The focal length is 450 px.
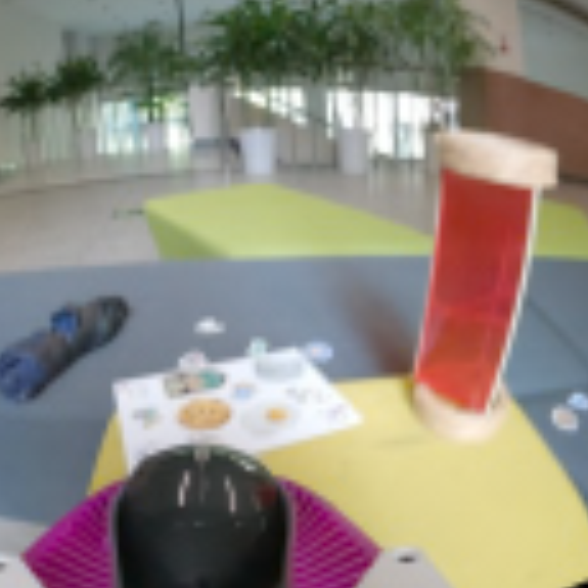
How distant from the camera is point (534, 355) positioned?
609 millimetres

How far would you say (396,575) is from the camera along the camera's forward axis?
0.294 feet

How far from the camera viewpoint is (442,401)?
0.396m

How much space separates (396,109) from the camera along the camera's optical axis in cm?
479.3

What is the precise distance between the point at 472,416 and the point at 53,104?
6.479m

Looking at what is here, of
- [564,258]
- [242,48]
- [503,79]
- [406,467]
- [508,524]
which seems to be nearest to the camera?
[508,524]

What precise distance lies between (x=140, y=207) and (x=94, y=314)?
8.673ft

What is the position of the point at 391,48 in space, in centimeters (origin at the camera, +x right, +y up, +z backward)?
(103.6, 226.9, -369.4)

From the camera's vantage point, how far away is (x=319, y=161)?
15.070 feet

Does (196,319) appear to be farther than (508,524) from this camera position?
Yes

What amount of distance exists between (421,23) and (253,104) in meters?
2.123

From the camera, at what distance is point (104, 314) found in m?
0.591

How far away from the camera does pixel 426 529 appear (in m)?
0.293

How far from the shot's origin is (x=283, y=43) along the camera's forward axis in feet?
11.241

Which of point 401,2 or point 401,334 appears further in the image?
point 401,2

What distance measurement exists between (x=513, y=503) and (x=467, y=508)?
0.047 meters

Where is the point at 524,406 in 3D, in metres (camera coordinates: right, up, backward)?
(0.302, -0.135, -0.501)

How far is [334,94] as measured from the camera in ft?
15.365

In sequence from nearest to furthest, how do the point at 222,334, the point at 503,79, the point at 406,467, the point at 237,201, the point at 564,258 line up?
the point at 406,467
the point at 222,334
the point at 564,258
the point at 237,201
the point at 503,79

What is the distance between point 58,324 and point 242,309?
28.3cm

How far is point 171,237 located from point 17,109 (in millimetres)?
5643

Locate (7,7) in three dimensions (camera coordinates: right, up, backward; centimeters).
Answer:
(-401.2, 451.9, -470.5)

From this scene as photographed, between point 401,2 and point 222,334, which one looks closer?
point 222,334
